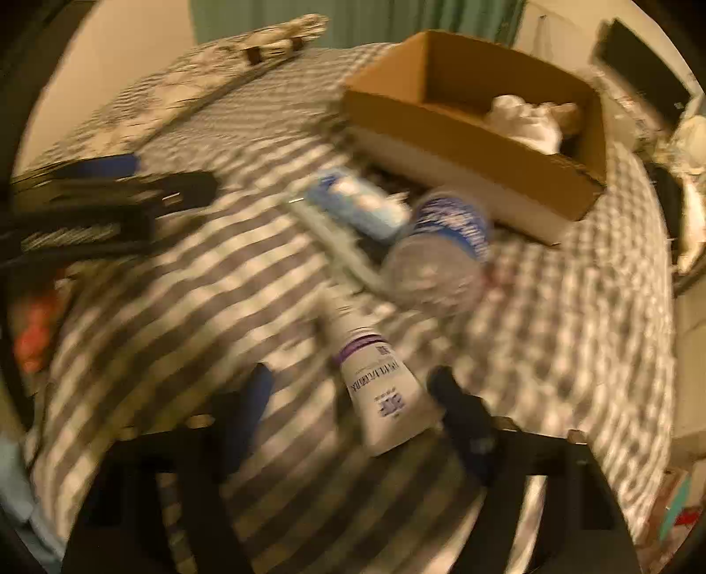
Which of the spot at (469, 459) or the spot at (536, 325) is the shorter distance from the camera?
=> spot at (469, 459)
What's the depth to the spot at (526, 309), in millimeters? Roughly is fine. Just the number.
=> 147
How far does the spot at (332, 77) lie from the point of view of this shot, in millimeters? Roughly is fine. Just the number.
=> 280
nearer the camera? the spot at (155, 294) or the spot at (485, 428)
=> spot at (485, 428)
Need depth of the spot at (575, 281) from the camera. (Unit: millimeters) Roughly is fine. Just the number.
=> 153
